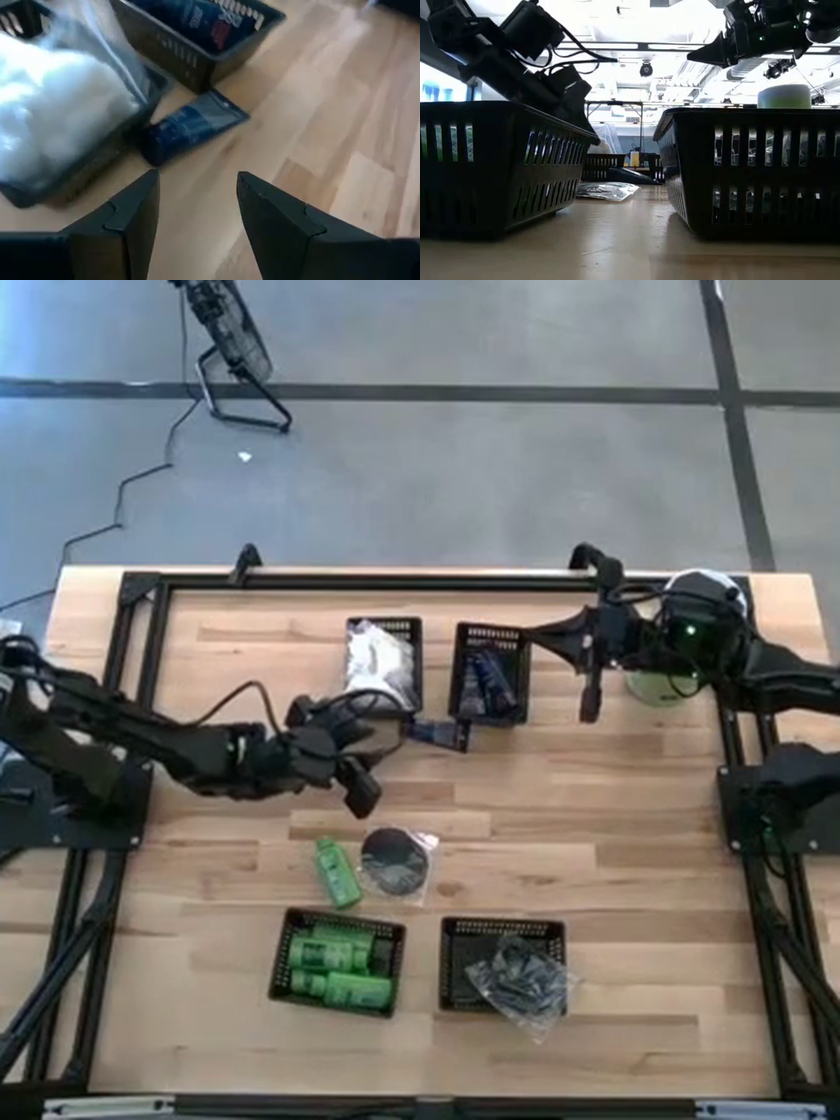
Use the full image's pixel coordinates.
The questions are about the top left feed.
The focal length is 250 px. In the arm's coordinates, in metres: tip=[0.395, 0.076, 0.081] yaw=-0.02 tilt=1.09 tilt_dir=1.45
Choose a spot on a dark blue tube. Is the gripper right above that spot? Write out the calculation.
Dark blue tube: at (190, 128)
Spot straight below the gripper: (174, 241)
Offset right in the picture ≈ 0.006 m
Offset up in the picture ≈ 0.070 m
Picture right, in the arm's axes = (cos(yaw), sin(yaw)) = (cos(-0.02), sin(-0.02)) = (1.000, -0.020)
Picture up, in the arm's axes = (-sin(yaw), cos(yaw)) = (0.020, 1.000)
Move = offset right × picture right + offset up × picture up = 0.006 × (1.000, -0.020) + 0.070 × (0.020, 1.000) = (0.007, 0.070) m
Target = tip + move = (0.395, 0.076) + (0.007, 0.070) = (0.402, 0.146) m
Distance to move = √(0.007² + 0.070²) = 0.070 m
Lined up (within 0.02 m)? 0.070 ≥ 0.02, so no
